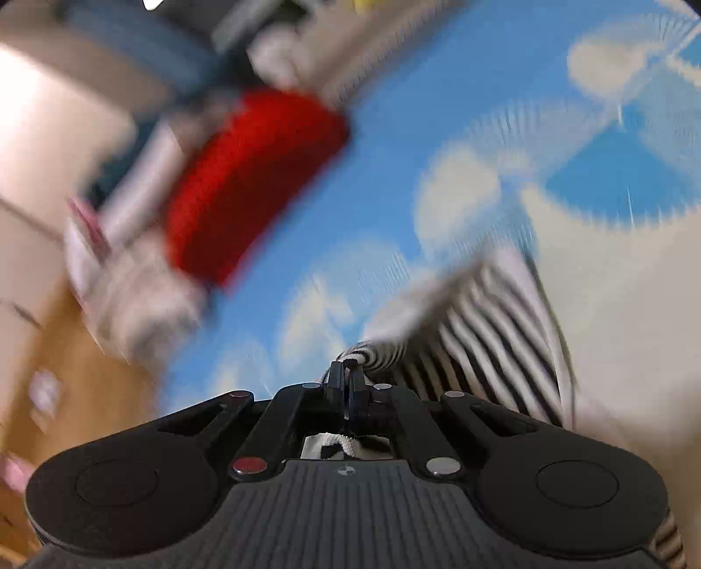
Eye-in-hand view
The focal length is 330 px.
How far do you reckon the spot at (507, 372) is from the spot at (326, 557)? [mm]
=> ~237 mm
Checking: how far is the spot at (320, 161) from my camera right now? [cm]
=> ~71.2 cm
